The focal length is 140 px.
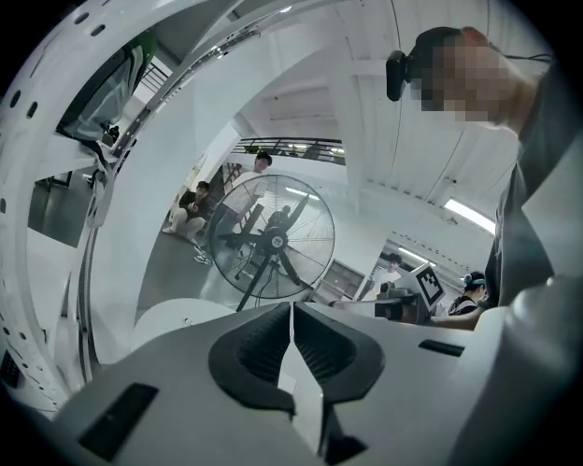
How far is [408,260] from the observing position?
3820 millimetres

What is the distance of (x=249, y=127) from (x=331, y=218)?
19.499ft

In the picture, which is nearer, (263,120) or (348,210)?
(348,210)

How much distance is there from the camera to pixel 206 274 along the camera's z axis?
1.661 metres

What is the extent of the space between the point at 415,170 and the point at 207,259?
123.31 inches

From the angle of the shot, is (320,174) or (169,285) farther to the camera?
(320,174)

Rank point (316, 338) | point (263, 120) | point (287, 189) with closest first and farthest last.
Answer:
1. point (316, 338)
2. point (287, 189)
3. point (263, 120)

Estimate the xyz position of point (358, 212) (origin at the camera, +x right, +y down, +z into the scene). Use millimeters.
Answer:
(1624, -498, 3242)

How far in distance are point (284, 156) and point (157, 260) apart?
10.886 ft

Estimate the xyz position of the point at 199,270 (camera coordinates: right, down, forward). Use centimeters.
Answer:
(-119.9, 49.2, 162.0)

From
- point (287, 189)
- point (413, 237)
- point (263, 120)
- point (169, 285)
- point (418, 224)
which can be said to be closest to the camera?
point (287, 189)

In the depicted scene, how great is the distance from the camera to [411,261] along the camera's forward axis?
3838 millimetres

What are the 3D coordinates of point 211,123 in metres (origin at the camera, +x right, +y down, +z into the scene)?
(-0.296, -0.408, 0.404)

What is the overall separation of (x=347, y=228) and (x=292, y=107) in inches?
156.08

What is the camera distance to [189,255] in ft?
5.501

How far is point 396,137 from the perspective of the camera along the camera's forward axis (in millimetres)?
1301

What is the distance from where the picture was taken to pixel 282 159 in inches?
128.74

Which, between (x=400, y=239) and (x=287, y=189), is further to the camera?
(x=400, y=239)

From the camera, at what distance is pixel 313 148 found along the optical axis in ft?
10.916

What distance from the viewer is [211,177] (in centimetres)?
218.2

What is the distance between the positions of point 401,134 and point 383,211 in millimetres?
1854

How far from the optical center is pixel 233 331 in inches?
2.36

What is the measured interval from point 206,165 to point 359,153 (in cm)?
258.2
